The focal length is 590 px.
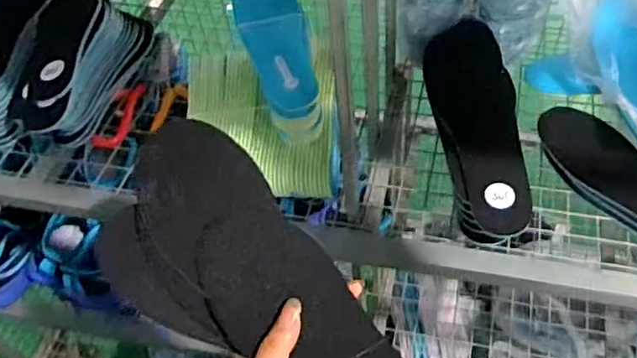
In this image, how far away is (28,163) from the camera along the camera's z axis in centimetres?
68.6

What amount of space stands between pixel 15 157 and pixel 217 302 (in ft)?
1.383

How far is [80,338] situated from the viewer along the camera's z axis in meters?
1.290

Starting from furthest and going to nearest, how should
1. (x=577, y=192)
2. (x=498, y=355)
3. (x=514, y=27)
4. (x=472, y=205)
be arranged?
(x=498, y=355), (x=514, y=27), (x=577, y=192), (x=472, y=205)

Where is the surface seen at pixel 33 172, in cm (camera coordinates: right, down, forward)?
(-30.9, -0.7, 68.3)

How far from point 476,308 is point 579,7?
60.8 centimetres

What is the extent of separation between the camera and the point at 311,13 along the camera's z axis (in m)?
1.034

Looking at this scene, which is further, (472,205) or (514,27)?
(514,27)

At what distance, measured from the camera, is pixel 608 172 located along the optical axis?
1.991ft

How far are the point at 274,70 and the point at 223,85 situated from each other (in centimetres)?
9.6

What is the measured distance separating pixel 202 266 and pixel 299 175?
22.4 cm

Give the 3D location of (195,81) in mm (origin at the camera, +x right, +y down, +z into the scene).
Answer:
(-128, -102, 643)

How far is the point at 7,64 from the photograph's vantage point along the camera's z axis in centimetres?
69.5

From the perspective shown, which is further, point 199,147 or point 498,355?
point 498,355

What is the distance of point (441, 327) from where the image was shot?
1081 millimetres

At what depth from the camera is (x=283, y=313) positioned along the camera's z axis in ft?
1.206

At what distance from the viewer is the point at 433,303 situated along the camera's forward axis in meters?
1.092

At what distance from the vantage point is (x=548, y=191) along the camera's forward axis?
2.029 feet

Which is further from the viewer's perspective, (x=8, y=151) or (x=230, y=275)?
(x=8, y=151)

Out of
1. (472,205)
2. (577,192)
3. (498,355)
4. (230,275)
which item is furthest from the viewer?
(498,355)

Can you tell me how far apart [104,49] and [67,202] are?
0.592 feet

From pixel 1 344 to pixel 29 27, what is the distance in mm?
755

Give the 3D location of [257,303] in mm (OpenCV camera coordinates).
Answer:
(-38, 79, 381)
